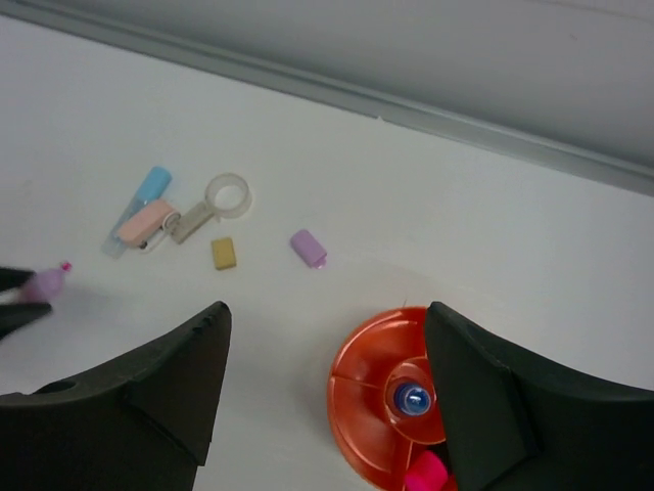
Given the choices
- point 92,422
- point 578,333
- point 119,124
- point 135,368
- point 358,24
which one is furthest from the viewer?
point 119,124

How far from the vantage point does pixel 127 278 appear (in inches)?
17.58

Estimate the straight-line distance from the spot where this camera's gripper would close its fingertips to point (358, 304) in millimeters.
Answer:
292

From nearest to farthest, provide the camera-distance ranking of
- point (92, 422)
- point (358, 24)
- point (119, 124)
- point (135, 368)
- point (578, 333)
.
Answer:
point (92, 422) < point (135, 368) < point (578, 333) < point (358, 24) < point (119, 124)

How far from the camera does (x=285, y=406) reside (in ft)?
1.33

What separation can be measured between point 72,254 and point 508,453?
19.79 inches

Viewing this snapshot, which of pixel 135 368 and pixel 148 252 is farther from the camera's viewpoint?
pixel 148 252

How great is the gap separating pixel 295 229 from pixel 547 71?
1.091 feet

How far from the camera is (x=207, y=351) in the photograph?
4.70 inches

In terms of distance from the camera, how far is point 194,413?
0.11m

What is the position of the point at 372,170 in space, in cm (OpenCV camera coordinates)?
(4.9, -9.4, 48.5)

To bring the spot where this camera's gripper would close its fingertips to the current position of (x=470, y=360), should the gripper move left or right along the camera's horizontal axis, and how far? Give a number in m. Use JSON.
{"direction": "right", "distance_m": 0.036}

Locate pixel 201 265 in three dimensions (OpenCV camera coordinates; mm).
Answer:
(-146, 19, 451)

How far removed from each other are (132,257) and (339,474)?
321 millimetres

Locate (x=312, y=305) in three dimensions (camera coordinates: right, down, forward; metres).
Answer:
(-0.021, 0.062, 0.437)

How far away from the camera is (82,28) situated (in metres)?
0.56

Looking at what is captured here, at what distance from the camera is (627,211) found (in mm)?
469

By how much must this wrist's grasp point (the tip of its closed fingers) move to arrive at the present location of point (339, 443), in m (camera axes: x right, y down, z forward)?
(0.008, 0.129, 0.165)

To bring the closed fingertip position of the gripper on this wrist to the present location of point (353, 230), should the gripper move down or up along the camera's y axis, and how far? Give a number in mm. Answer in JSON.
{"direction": "up", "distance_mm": 43}

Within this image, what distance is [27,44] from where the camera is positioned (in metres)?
0.55

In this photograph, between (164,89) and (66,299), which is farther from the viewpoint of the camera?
(164,89)

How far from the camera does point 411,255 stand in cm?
45.3

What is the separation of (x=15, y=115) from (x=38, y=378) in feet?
1.11

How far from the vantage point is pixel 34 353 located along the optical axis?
423mm

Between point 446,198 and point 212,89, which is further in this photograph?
point 212,89

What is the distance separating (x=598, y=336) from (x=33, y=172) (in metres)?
0.68

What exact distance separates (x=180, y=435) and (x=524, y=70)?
50.2 centimetres
